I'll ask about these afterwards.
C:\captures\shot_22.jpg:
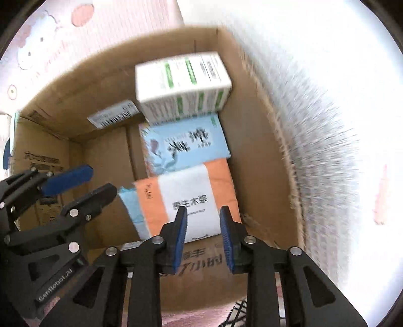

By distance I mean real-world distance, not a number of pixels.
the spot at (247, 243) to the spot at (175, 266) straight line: 4.2cm
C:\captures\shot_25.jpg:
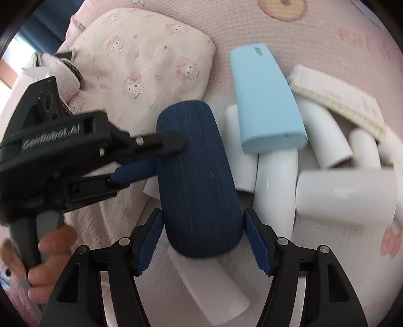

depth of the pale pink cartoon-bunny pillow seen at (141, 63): 17.1cm
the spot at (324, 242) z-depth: 9.3cm
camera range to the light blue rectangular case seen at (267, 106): 12.0cm
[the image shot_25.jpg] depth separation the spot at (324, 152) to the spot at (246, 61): 2.6cm
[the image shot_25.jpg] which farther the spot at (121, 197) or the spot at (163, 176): The spot at (121, 197)
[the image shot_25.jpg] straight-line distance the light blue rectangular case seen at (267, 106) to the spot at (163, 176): 10.8cm
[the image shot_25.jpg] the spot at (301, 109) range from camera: 14.0cm
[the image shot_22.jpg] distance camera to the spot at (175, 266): 6.6cm
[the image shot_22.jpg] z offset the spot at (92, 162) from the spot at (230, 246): 18.6cm
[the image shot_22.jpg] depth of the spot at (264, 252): 7.2cm
